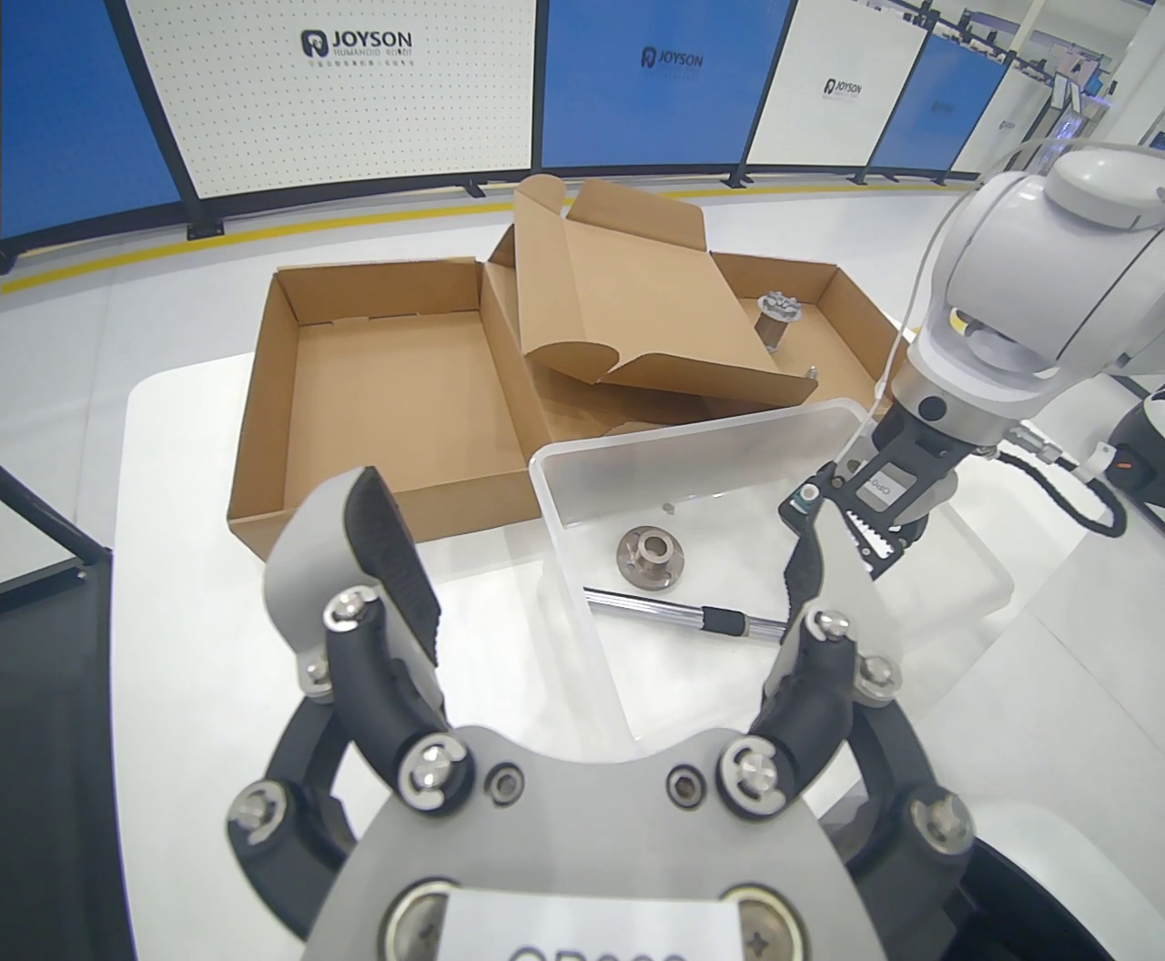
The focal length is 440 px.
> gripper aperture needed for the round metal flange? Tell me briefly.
The width across the round metal flange works out to 5.8cm.
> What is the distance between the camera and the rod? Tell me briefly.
The rod has a depth from the camera of 33.5cm.
